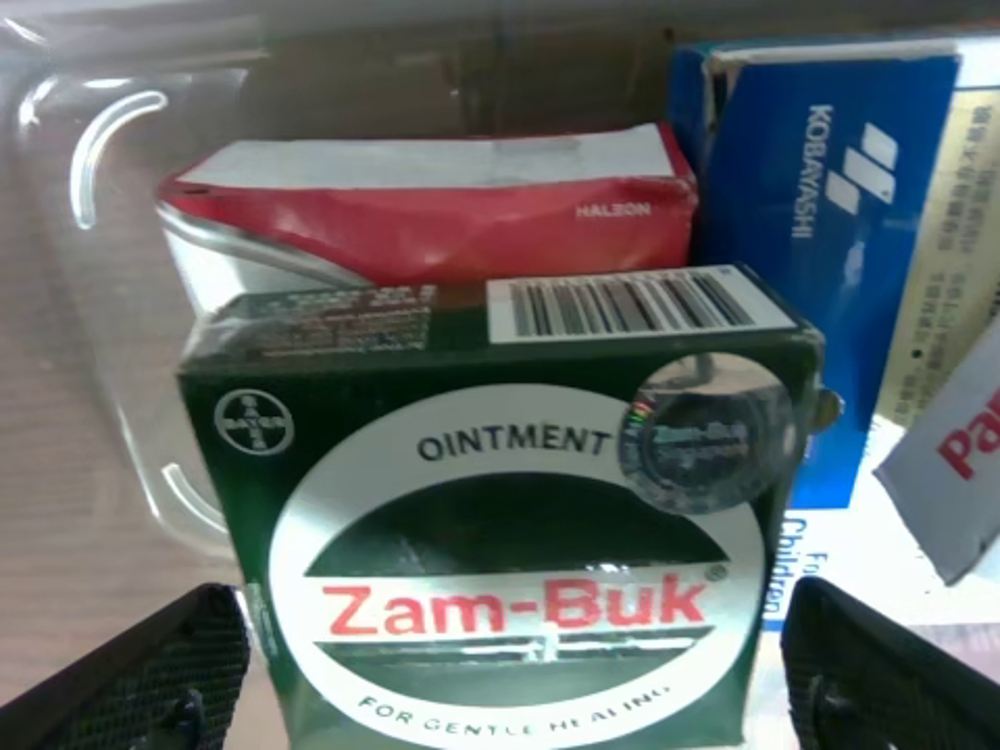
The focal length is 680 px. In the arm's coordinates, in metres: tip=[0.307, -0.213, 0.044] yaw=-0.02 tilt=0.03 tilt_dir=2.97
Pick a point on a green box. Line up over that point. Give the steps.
Green box: at (503, 448)
Where the gripper would land: (489, 615)
Offset right in the image ≈ 0.001 m
Offset up in the image ≈ 0.036 m
Image right, in the arm's axes = (cos(yaw), sin(yaw)) = (cos(-0.02), sin(-0.02)) = (1.000, -0.020)
Image up, in the arm's axes = (-sin(yaw), cos(yaw)) = (0.020, 1.000)
Move = offset right * image right + offset up * image up = 0.001 * (1.000, -0.020) + 0.036 * (0.020, 1.000) = (0.002, 0.036) m
New position = tip + move = (0.307, -0.213) + (0.002, 0.036) = (0.309, -0.177) m
Length of the move = sqrt(0.002^2 + 0.036^2) = 0.036 m
Lined up to begin with (within 0.02 m)? 0.036 >= 0.02, so no
